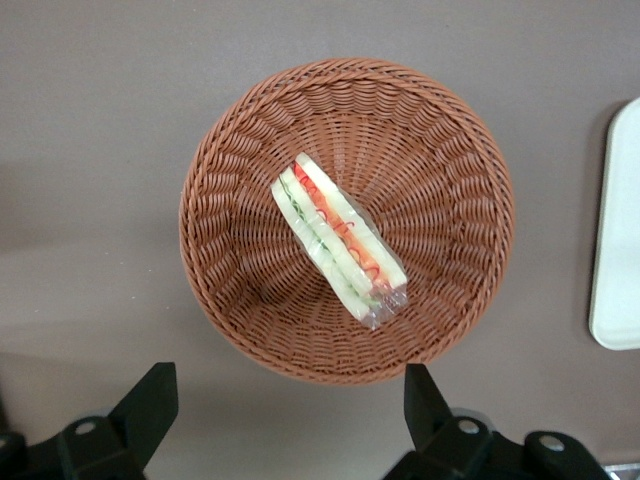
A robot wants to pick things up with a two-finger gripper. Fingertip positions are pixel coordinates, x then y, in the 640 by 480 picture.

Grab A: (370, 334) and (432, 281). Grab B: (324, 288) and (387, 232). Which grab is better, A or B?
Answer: B

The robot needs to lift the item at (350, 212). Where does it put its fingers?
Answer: [[325, 289], [385, 227]]

